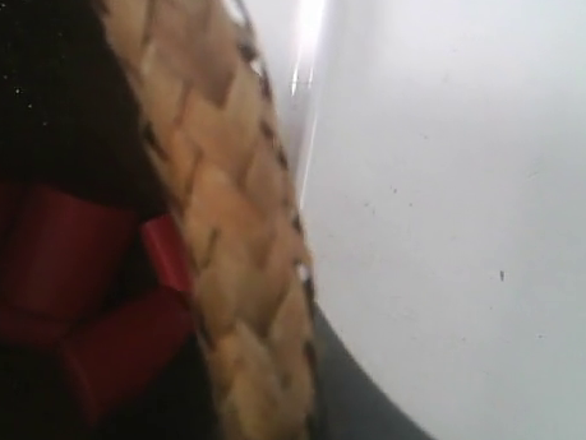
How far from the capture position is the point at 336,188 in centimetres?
34.2

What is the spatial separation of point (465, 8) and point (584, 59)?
6.7 cm

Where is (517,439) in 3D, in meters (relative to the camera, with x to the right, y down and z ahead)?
(0.118, 0.116, 0.346)

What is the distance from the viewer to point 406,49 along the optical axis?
34.1 centimetres

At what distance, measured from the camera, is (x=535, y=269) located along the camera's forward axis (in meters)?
0.344

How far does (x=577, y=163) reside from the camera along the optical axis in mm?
343

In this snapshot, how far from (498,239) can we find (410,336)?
7.0 centimetres

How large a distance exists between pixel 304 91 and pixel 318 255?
90mm

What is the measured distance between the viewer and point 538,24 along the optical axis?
342mm

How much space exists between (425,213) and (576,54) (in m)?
0.115

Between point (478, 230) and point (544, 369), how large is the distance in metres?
0.081

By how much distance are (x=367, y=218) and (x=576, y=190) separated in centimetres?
11.0

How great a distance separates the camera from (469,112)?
13.47 inches

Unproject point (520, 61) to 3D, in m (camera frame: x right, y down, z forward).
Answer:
(0.120, -0.084, 0.342)

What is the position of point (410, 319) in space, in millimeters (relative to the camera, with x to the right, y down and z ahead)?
(63, 53, 344)

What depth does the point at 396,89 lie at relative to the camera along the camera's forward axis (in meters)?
0.342

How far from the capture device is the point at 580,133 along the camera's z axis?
0.343 meters

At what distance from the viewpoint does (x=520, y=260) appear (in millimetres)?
344
